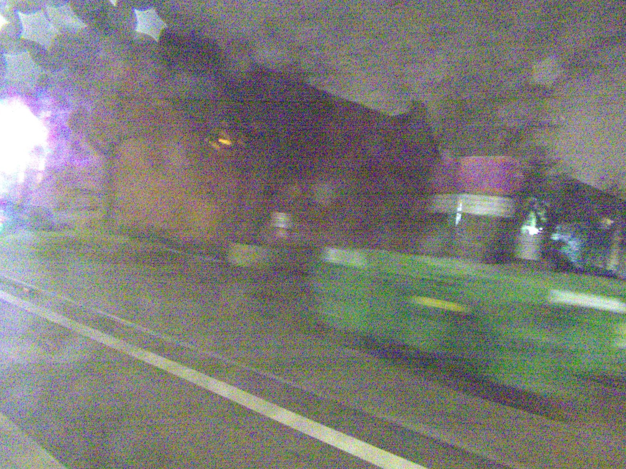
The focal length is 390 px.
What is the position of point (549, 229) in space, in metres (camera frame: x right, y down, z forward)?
(35.32, -0.75, 55.86)

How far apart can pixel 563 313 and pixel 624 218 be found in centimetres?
5745

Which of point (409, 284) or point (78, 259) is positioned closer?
point (409, 284)

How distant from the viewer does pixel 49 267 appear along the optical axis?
1090 centimetres

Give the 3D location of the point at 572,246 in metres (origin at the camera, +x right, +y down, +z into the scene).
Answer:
(34.04, 1.56, 48.72)

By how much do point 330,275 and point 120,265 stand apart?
30.2 ft

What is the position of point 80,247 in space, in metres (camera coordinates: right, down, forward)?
(-7.15, 0.41, 12.30)

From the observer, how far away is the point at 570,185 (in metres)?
54.8

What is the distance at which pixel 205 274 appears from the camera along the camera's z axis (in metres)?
13.3

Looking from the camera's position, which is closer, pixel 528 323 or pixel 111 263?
pixel 528 323

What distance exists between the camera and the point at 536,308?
3803 mm

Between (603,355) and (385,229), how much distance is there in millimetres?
29497

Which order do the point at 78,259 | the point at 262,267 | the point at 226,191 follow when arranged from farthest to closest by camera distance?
the point at 226,191 → the point at 262,267 → the point at 78,259

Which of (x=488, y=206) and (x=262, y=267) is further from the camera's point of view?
(x=262, y=267)

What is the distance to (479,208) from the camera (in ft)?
19.8

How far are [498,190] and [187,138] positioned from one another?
23.0 m

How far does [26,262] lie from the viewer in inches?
443

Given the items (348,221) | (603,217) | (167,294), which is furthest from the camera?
(603,217)

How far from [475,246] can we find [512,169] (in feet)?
4.87

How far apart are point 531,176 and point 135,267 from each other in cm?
1157

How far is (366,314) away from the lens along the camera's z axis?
534 centimetres

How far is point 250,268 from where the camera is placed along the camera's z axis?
16.2 metres

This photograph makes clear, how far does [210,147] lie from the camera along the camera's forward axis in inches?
1039
